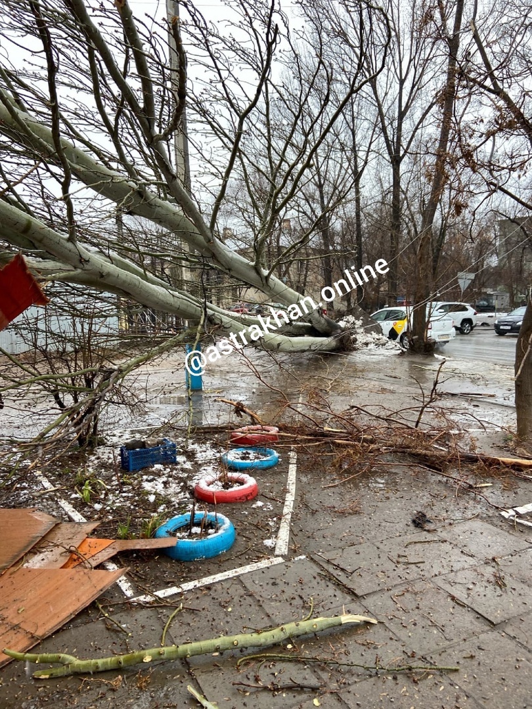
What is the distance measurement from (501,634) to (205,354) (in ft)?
30.4

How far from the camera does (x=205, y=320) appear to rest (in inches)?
253

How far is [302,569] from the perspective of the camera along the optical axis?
293 centimetres

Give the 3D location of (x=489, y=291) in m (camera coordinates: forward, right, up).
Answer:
(48.78, 25.31, 7.17)

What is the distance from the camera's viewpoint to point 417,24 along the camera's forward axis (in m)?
5.98

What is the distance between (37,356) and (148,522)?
3.56 m

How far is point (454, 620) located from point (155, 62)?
4624 mm

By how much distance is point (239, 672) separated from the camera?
6.84ft

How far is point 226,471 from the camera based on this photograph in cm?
437

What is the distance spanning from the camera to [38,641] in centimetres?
227

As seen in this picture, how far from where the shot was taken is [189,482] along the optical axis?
4406mm

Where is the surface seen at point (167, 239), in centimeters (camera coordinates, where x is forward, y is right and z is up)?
(797, -182, 213)

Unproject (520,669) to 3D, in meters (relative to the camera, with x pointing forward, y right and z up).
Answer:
(2.07, 1.22, -1.51)

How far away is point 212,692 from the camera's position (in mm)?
1971

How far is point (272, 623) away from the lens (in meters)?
2.40

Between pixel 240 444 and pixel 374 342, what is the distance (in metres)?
12.2

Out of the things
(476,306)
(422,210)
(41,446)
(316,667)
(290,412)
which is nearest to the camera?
(316,667)

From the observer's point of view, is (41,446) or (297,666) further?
(41,446)

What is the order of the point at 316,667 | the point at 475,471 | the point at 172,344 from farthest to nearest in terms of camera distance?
the point at 172,344 → the point at 475,471 → the point at 316,667

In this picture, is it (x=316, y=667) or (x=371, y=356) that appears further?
(x=371, y=356)

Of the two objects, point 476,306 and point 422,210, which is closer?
point 422,210

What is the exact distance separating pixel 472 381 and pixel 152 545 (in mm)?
9364

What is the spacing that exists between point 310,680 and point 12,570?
6.54ft
